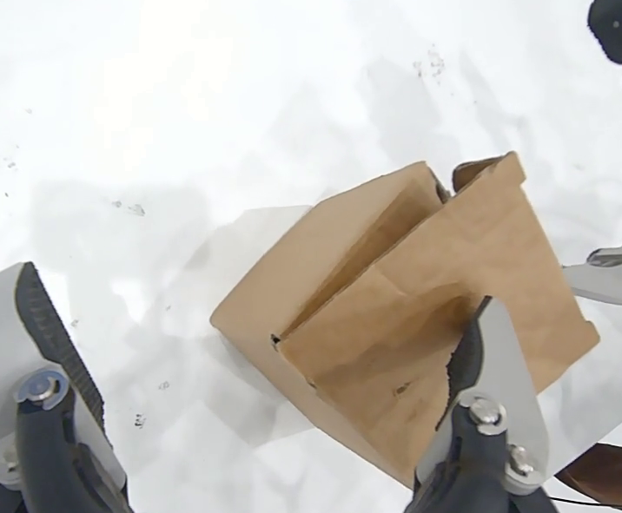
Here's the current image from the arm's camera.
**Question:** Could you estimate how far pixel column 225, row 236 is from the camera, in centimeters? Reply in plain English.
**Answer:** Pixel column 225, row 236 lies at roughly 19.2 centimeters from the camera.

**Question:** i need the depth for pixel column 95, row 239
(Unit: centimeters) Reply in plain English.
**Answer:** Measured from the camera, pixel column 95, row 239 is 16.5 centimeters away.

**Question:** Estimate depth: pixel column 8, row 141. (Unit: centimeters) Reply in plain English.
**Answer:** The range from the camera to pixel column 8, row 141 is 15.1 centimeters.

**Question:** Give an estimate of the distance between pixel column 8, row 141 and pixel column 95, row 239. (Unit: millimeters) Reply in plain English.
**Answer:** The distance separating pixel column 8, row 141 and pixel column 95, row 239 is roughly 50 millimeters.

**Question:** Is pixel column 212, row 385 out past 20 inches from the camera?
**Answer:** No

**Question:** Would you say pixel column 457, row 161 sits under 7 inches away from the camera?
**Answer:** No

